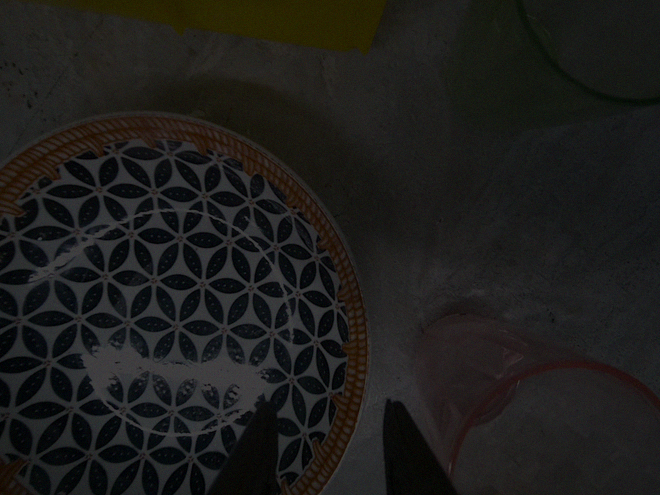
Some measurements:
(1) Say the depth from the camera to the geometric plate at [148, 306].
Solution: Around 188 mm.
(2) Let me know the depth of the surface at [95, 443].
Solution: Around 188 mm.
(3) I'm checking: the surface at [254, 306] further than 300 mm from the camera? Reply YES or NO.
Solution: NO.
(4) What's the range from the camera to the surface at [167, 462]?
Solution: Around 191 mm.
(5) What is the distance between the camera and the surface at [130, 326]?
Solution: Around 189 mm.
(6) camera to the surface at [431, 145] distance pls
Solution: Around 195 mm.
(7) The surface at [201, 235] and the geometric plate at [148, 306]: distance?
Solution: Around 48 mm.
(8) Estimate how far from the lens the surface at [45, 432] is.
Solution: Around 182 mm.
